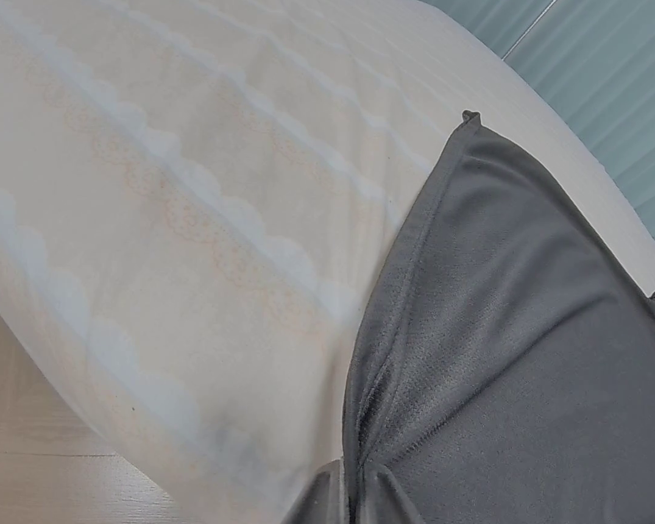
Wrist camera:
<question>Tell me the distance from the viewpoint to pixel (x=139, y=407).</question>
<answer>That's 0.098 m.</answer>
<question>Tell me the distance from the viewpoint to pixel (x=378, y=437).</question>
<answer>That's 0.107 m.</answer>
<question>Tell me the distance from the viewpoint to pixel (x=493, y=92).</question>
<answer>That's 0.510 m.</answer>
